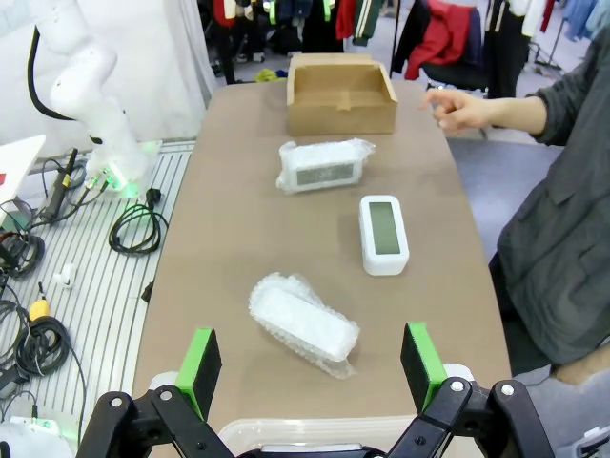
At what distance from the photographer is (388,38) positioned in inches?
118.42

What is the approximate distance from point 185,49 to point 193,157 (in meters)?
1.32

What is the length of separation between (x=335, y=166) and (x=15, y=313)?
0.90m

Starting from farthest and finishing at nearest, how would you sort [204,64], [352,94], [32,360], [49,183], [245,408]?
[204,64]
[49,183]
[352,94]
[32,360]
[245,408]

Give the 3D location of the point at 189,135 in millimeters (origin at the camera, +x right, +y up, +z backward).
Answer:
(-748, 639, -2070)

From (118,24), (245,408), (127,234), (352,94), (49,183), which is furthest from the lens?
(118,24)

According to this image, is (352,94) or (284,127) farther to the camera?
(352,94)

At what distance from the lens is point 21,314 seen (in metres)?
0.65

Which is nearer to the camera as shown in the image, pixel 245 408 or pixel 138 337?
pixel 245 408

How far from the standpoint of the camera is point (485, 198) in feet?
5.95

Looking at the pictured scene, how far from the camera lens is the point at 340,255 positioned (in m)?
0.60

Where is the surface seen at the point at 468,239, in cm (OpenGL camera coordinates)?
(30.3, -0.7, -60.1)

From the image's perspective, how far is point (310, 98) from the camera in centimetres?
86.3

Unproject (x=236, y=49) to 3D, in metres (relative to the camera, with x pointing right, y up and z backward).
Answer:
(-0.588, 1.583, -2.608)

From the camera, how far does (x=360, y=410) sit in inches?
17.48

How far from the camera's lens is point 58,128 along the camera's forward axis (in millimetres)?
1787

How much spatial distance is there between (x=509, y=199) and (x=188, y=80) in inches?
78.99

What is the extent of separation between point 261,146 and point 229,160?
82 millimetres

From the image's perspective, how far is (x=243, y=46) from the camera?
2630mm

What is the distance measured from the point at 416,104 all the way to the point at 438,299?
0.56 meters

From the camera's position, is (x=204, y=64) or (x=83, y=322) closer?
(x=83, y=322)

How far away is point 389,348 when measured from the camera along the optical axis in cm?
49.6

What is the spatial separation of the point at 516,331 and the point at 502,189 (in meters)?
1.50
